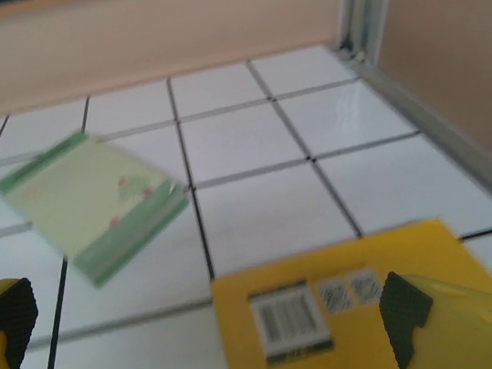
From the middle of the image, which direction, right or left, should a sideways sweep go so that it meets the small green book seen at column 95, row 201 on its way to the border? left
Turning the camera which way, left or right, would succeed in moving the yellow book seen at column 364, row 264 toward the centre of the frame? right
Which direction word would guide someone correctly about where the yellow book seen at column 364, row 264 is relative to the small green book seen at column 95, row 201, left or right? right
